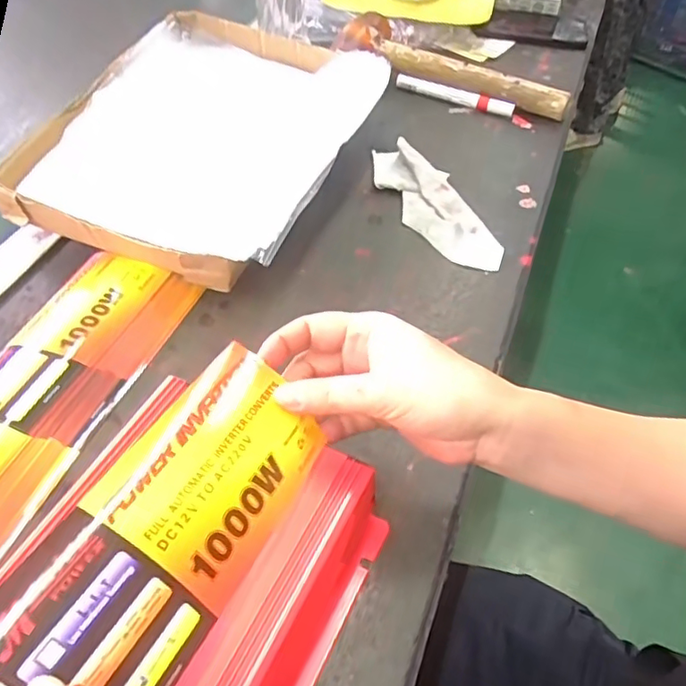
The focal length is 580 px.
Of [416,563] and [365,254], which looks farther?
[365,254]

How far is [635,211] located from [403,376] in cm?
159.9

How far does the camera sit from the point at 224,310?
47.9 centimetres

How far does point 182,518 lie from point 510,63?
2.284ft

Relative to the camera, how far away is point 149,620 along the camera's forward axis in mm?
234

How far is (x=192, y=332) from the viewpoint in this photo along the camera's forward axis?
0.47 meters

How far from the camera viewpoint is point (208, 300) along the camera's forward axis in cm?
48.1

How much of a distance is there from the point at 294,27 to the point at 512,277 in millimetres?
412

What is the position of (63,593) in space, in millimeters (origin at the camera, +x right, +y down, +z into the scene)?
(-106, 95, 224)

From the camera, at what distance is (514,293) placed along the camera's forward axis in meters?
0.49

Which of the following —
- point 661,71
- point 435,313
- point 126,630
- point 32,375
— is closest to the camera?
point 126,630

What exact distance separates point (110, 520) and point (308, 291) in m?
0.29

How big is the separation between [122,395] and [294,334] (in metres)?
0.17

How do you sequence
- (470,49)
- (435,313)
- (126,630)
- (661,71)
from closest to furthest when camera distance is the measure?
(126,630) < (435,313) < (470,49) < (661,71)

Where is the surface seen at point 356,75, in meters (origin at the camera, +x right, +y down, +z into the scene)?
(0.014, -0.262, 0.573)

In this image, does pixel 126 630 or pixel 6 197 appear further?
pixel 6 197

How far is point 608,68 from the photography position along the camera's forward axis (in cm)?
165.6

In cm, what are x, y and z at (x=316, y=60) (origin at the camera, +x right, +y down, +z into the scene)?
(-2.6, -28.8, 59.8)

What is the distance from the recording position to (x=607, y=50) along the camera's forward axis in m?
1.60

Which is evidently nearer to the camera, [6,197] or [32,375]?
[32,375]

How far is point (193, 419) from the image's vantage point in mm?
277

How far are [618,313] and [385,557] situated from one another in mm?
1299

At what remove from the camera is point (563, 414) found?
306mm
